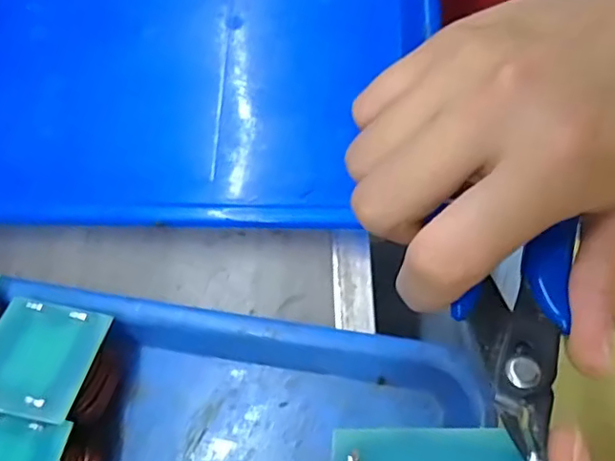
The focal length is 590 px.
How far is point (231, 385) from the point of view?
29.0cm

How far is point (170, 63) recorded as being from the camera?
1.167 feet

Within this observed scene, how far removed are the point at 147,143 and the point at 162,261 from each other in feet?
0.24

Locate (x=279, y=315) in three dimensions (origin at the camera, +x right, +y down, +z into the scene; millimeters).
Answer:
(-13, 42, 304)

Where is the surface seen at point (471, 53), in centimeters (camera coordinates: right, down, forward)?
(4.4, -4.7, 15.3)

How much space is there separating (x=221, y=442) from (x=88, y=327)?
0.08m

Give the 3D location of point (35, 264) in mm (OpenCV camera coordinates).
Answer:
(-139, 17, 318)

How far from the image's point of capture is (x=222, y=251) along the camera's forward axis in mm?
313

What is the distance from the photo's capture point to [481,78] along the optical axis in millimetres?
146

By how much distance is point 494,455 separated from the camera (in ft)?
0.42

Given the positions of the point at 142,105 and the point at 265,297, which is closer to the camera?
the point at 265,297

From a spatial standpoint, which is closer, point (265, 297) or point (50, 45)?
point (265, 297)

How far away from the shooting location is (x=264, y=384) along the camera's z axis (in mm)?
288

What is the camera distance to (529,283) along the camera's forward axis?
14.2 centimetres

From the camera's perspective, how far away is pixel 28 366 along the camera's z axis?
25.1 centimetres

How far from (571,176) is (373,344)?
15.2 cm

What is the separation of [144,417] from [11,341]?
7.0 cm

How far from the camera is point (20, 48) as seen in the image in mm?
360

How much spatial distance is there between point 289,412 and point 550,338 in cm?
17.3
